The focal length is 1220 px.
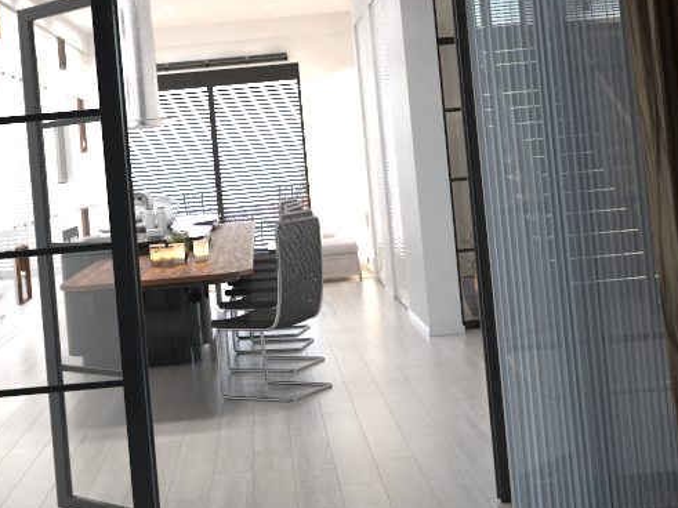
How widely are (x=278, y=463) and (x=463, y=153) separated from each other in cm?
401

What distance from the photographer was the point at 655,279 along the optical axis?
14.9 feet

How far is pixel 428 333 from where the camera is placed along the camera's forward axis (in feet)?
29.5

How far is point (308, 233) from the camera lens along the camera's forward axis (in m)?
7.23

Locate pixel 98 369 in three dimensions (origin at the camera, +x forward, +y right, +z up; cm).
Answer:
(468, -92, -44)

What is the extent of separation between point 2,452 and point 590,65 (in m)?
2.63

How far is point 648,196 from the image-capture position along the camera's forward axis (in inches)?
170

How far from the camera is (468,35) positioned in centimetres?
442

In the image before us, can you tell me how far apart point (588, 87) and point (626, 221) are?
1.64 ft

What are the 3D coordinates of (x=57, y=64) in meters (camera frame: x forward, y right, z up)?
(4.59, -1.08, 0.72)

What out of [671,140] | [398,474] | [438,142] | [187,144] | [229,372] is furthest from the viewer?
[187,144]

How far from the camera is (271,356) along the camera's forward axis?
854 centimetres

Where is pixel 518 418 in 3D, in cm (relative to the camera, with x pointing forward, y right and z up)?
(452, 64, -58)

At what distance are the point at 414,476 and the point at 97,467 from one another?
1.36 metres

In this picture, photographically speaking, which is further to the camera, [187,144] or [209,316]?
[187,144]

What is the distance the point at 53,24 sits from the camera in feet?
15.0

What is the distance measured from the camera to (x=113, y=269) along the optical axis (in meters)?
4.65

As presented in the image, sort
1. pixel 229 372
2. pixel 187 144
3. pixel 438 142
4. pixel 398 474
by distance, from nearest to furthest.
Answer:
pixel 398 474, pixel 229 372, pixel 438 142, pixel 187 144

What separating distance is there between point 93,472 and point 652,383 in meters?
2.10

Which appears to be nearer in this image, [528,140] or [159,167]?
[528,140]

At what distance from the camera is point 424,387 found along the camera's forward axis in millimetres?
7151

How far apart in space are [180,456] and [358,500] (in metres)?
1.27

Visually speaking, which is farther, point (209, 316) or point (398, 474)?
point (209, 316)
